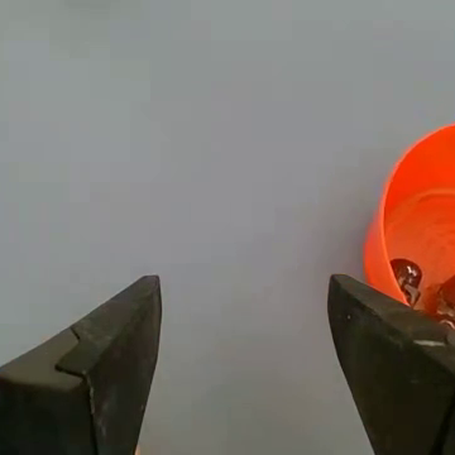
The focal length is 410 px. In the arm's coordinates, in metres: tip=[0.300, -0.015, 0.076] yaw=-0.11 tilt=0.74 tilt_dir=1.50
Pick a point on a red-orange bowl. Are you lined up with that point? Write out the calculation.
Red-orange bowl: at (439, 190)
Spot straight below the gripper: (239, 335)
Offset right in the image ≈ 0.103 m
Offset up in the image ≈ 0.072 m
Image right, in the arm's axes = (cos(yaw), sin(yaw)) = (cos(-0.11), sin(-0.11)) = (0.994, -0.110)
Image up, in the arm's axes = (-sin(yaw), cos(yaw)) = (0.110, 0.994)
Move = offset right × image right + offset up × image up = 0.103 × (0.994, -0.110) + 0.072 × (0.110, 0.994) = (0.110, 0.060) m
New position = tip + move = (0.300, -0.015) + (0.110, 0.060) = (0.410, 0.045) m
Length of the move = √(0.110² + 0.060²) = 0.125 m
Lined up (within 0.02 m)? 0.125 ≥ 0.02, so no
